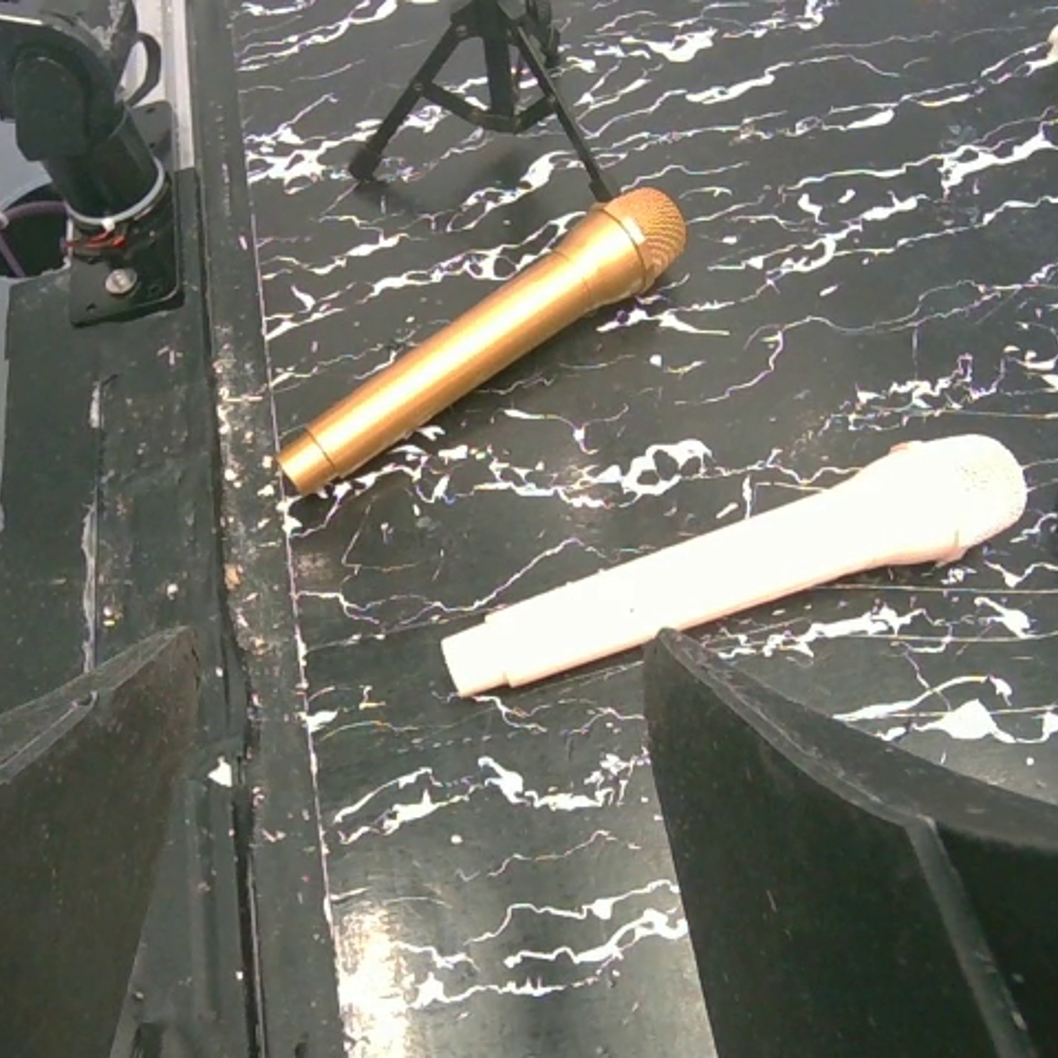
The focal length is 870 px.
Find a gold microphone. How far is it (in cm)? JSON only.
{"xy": [631, 236], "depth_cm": 41.8}
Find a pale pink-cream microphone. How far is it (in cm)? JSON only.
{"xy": [935, 497], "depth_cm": 32.5}
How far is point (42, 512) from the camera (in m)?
0.451
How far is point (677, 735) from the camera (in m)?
0.128
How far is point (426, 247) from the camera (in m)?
0.496
